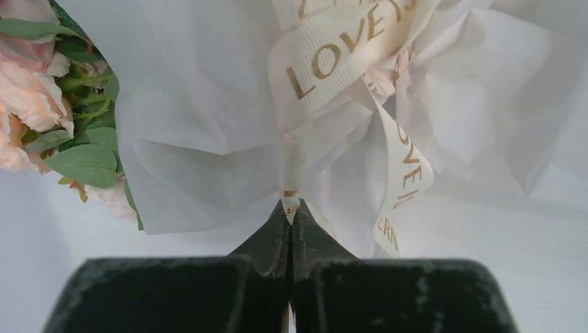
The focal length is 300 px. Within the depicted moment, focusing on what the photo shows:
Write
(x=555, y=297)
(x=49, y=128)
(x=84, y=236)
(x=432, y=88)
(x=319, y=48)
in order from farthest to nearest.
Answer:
(x=84, y=236)
(x=49, y=128)
(x=555, y=297)
(x=432, y=88)
(x=319, y=48)

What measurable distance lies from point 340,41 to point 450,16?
4.2 cm

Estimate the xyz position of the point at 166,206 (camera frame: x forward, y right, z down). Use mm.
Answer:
(176, -76, 23)

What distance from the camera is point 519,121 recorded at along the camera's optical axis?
94mm

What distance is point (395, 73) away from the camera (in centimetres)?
11.2

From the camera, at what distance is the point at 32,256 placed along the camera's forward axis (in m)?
0.403

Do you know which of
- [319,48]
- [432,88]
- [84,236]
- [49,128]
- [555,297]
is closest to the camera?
[319,48]

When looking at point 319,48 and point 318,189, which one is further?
point 318,189

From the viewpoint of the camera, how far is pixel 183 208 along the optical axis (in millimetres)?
170

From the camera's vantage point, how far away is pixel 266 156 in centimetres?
13.7

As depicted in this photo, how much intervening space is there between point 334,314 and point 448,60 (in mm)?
100

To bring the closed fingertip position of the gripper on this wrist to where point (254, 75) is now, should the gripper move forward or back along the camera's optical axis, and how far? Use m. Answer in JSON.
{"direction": "back", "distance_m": 0.048}

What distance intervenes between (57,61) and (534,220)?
1.023ft

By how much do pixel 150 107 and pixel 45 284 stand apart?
0.448m

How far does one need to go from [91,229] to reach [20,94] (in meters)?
0.241

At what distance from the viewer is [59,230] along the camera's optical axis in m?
0.421

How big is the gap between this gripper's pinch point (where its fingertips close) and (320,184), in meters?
0.051

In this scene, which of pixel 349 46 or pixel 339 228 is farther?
pixel 339 228

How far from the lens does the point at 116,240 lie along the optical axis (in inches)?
14.22

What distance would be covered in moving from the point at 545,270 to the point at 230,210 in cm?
17.6

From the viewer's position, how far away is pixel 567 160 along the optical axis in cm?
14.0

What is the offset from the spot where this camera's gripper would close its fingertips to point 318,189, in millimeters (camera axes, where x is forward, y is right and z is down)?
(50, 17, -3)

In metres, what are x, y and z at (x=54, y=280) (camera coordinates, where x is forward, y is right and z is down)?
(0.428, -0.350, 0.163)

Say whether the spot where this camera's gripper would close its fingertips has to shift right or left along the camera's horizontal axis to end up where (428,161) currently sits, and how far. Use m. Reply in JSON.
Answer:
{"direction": "right", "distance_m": 0.055}

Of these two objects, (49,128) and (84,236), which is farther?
(84,236)

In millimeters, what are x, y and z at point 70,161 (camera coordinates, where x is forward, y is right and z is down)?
(220, -168, -5)

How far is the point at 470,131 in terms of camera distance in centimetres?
10.3
